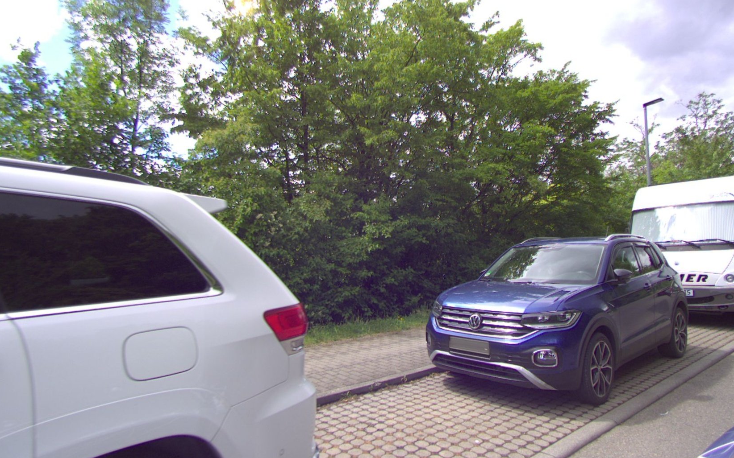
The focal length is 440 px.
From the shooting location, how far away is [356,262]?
8852mm

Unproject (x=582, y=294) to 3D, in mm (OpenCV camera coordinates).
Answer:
(1960, 575, 4074)

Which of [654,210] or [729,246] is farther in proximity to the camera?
[654,210]

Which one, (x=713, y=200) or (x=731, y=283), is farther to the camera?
(x=713, y=200)

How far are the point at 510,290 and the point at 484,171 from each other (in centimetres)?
621

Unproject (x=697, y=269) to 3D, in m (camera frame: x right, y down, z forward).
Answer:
(5.80, 0.69, 7.91)

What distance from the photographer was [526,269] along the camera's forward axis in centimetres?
633

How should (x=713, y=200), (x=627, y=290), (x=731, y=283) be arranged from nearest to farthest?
1. (x=627, y=290)
2. (x=731, y=283)
3. (x=713, y=200)

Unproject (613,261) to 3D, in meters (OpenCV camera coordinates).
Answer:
(2.97, 0.38, 5.42)

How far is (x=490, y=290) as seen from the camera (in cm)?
452

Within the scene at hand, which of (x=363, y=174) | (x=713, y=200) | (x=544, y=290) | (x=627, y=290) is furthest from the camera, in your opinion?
(x=363, y=174)

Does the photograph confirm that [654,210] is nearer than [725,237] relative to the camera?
No

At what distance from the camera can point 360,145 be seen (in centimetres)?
1090

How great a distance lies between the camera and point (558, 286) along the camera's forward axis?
435cm

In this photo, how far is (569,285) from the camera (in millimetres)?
4333

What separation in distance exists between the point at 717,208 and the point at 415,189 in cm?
567

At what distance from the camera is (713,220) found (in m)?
8.14

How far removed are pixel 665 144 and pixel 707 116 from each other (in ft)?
12.6

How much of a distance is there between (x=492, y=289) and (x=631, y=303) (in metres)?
1.43

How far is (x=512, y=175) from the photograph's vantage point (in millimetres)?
11972

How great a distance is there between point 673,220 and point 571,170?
577 centimetres

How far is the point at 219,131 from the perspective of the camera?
7.87 m

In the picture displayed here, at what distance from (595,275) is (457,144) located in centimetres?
971
